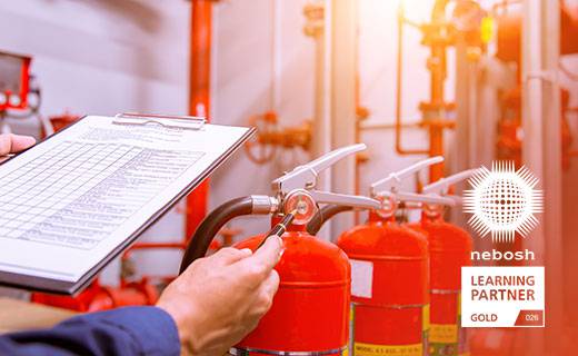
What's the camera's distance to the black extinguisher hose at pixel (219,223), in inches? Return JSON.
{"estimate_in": 40.6}
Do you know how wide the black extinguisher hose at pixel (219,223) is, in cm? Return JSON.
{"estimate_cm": 2.3}
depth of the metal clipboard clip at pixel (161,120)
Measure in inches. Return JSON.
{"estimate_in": 43.0}
